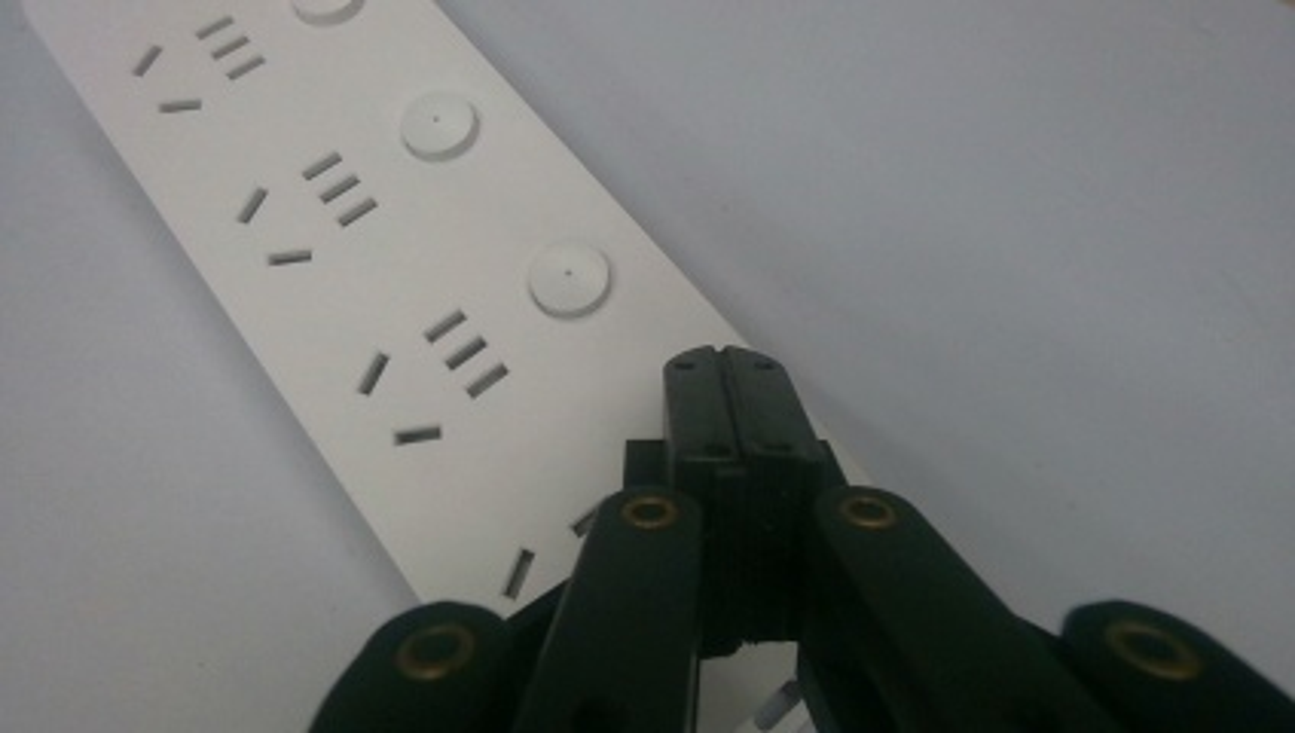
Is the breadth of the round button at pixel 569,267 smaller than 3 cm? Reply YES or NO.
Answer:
YES
